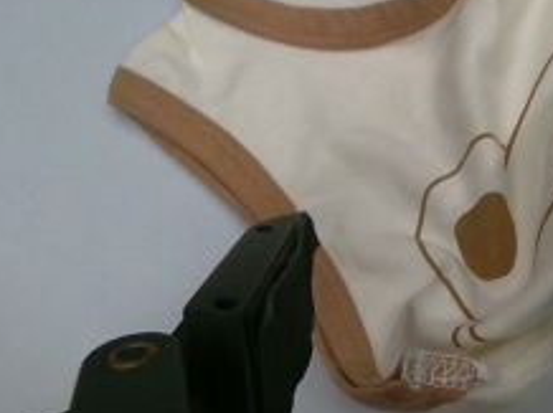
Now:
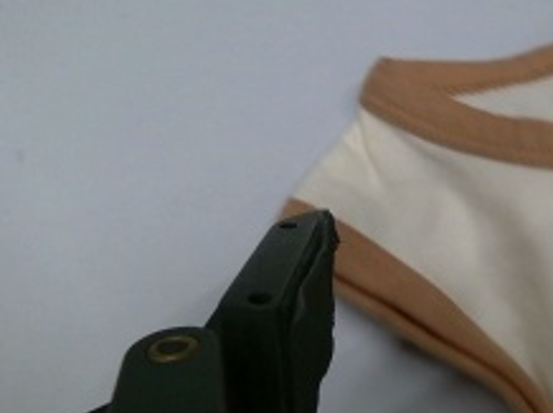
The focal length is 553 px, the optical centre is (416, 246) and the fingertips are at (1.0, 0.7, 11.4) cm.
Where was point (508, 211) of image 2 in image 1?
[302, 84]
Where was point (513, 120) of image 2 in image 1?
[300, 9]
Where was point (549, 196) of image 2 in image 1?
[330, 70]
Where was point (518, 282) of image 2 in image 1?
[307, 136]
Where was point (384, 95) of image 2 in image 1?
out of view
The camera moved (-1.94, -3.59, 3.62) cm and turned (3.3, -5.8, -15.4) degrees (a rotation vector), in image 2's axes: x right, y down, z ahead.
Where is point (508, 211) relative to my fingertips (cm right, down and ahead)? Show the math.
Match in image 1: (302, 84)
Lens distortion: small
With the camera's turn undone = (302, 84) rotated by (-3.3, 5.8, 15.4) degrees = (401, 103)
Parallax in y = 103 − 211 = -108 px
Pixels from centre = 103 − 246 = -143 px
Depth = (focal length × move down − pixels from centre × move ahead) ÷ parallax = (553 × (-3.59) − (-143) × 3.62) ÷ (-108) = (-1985.27 − (-517.66)) ÷ (-108) = -1467.61 ÷ (-108) = 13.6 cm
Right of the camera = (x − centre x) × depth ÷ focal length = (508 − 416) × 13.6 ÷ 553 = 2.3 cm
Down from the camera = (y − centre y) × depth ÷ focal length = (211 − 246) × 13.6 ÷ 553 = -0.9 cm
From the fingertips = (right, down, depth) − fingertips = (2.3, -0.9, 13.6) − (1.0, 0.7, 11.4) = (1.3, -1.6, 2.2) cm
Would the fingertips close on that exact spot? no
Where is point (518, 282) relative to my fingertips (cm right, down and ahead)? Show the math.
Match in image 1: (307, 136)
Lens distortion: small
With the camera's turn undone = (307, 136) rotated by (-3.3, 5.8, 15.4) degrees = (392, 153)
Parallax in y = 153 − 282 = -129 px
Pixels from centre = 153 − 246 = -93 px
Depth = (focal length × move down − pixels from centre × move ahead) ÷ parallax = (553 × (-3.59) − (-93) × 3.62) ÷ (-129) = (-1985.27 − (-336.66)) ÷ (-129) = -1648.61 ÷ (-129) = 12.8 cm
Right of the camera = (x − centre x) × depth ÷ focal length = (518 − 416) × 12.8 ÷ 553 = 2.4 cm
Down from the camera = (y − centre y) × depth ÷ focal length = (282 − 246) × 12.8 ÷ 553 = 0.8 cm
From the fingertips = (right, down, depth) − fingertips = (2.4, 0.8, 12.8) − (1.0, 0.7, 11.4) = (1.4, 0.1, 1.4) cm
Would the fingertips close on that exact spot? maybe
